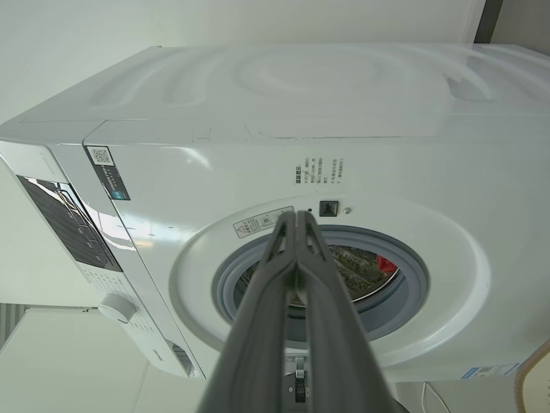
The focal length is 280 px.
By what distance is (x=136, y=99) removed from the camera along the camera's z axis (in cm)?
36.7

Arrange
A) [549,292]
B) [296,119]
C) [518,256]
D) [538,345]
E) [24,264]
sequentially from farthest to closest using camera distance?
[24,264]
[538,345]
[549,292]
[518,256]
[296,119]

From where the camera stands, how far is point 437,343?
20.13 inches

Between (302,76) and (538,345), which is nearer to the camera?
(302,76)

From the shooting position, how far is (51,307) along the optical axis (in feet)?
4.964

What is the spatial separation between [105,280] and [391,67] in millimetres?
581

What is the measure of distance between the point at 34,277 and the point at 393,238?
1634 mm

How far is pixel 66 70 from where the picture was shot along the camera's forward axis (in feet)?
2.559

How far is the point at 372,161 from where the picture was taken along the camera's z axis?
27.2cm

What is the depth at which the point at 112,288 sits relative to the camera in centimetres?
45.9

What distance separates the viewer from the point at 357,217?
0.347m

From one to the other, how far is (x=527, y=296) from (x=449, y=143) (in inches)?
13.30

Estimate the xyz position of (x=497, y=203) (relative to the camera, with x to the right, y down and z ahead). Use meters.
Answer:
(0.248, -0.004, 0.295)

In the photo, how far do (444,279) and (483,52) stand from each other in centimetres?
51.1

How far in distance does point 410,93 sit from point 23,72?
99.6 centimetres

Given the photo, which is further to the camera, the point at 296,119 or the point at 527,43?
the point at 527,43

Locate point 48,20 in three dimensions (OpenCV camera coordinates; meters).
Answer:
(-0.562, -0.462, 0.701)

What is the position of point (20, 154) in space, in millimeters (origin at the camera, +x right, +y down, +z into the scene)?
(-265, -54, 300)

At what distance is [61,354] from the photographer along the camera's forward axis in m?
1.308

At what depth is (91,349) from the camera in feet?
4.301

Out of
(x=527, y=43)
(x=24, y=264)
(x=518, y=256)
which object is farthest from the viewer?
(x=24, y=264)

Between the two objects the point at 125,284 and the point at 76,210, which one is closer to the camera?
the point at 76,210

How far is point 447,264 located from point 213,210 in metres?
0.337
